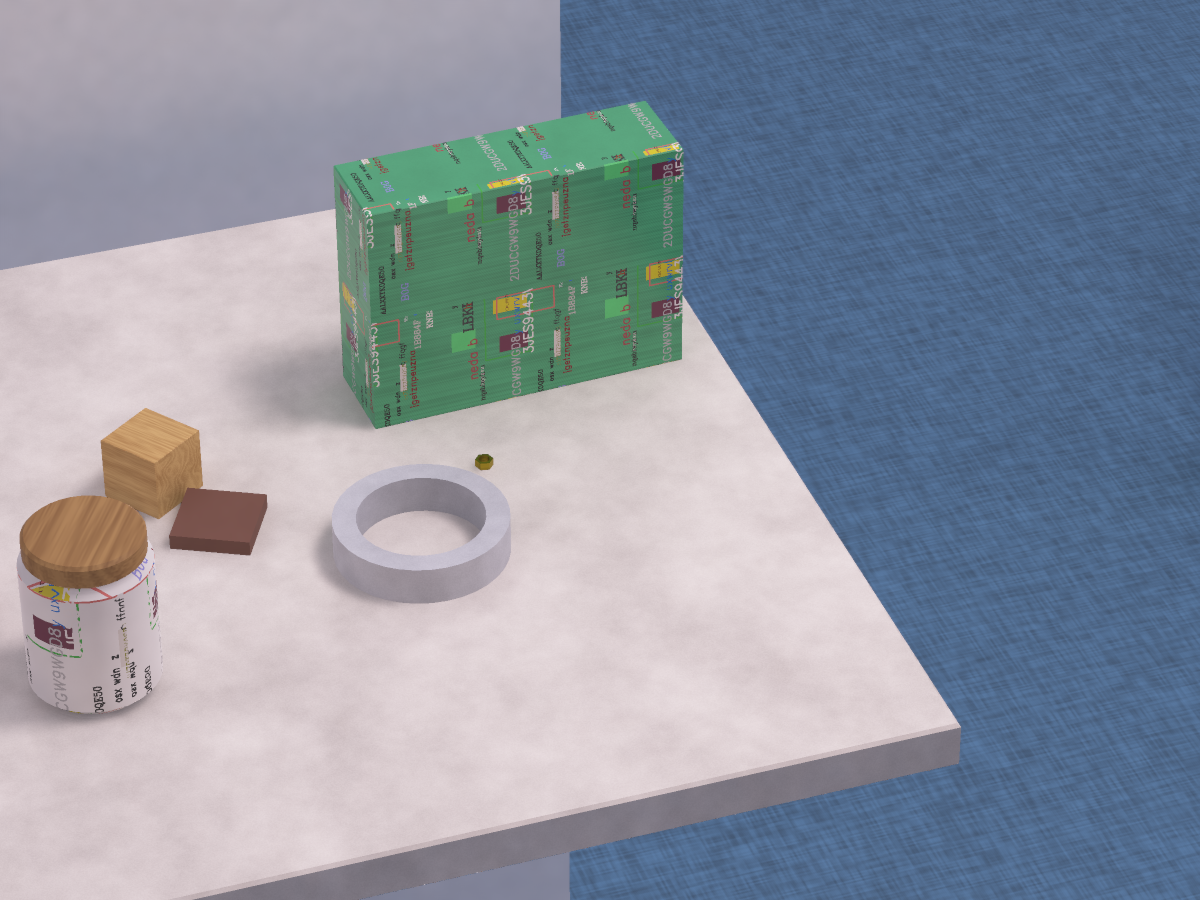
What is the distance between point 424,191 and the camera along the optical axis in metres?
2.547

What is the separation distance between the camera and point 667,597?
2479 mm

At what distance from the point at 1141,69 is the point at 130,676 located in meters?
2.590

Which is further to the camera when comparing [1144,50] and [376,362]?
[1144,50]

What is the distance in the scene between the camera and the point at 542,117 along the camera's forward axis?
2966 millimetres

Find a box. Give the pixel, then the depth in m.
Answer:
[510, 262], 2.584 m

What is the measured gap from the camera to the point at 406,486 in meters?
2.536

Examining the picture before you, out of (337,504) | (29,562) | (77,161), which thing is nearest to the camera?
(29,562)

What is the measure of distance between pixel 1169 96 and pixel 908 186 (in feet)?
1.143

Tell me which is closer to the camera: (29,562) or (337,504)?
(29,562)

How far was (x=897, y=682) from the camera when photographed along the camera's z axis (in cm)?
241.5

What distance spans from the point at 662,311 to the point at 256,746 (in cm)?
43.6

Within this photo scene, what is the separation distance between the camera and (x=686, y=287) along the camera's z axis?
441.2 cm

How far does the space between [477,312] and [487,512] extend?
14.9 centimetres

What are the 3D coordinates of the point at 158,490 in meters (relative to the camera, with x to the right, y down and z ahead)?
(-0.260, 0.024, 2.531)

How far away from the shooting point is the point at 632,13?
486.9 centimetres

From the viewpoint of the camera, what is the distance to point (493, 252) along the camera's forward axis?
2.575m

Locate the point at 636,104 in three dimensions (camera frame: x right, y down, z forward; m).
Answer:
(0.022, -0.211, 2.627)
